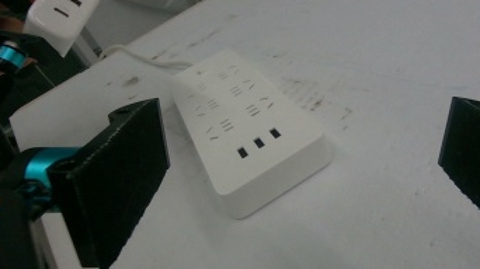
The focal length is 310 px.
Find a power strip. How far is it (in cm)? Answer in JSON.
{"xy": [253, 130], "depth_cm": 23.9}
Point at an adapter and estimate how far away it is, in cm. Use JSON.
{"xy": [62, 7], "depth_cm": 19.9}
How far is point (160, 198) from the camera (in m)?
0.26
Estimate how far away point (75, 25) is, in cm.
20.2
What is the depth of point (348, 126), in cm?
25.5
